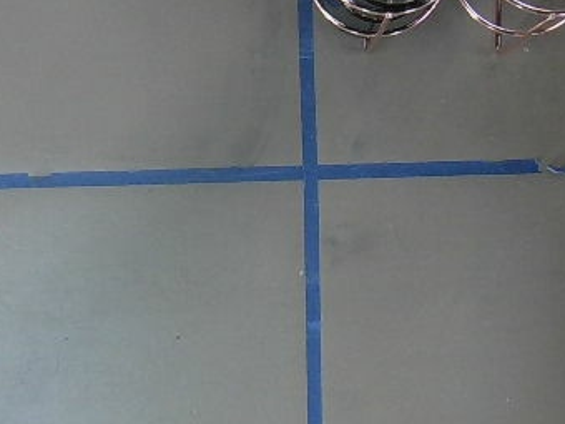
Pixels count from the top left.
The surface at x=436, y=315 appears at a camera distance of 0.521 m.
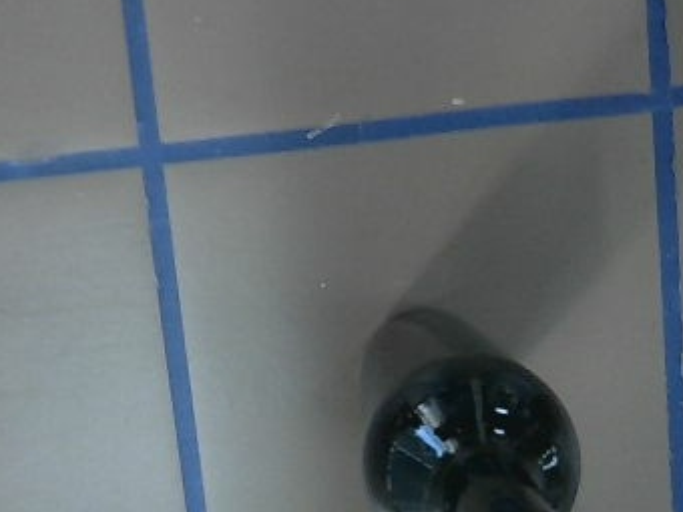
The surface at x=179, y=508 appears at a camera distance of 0.454 m.
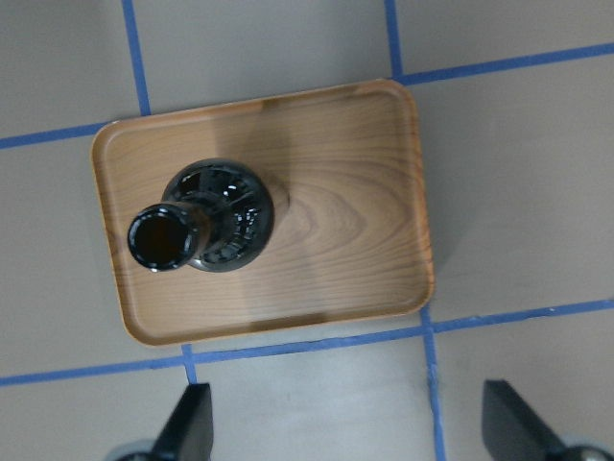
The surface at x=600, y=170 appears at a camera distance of 0.424 m.
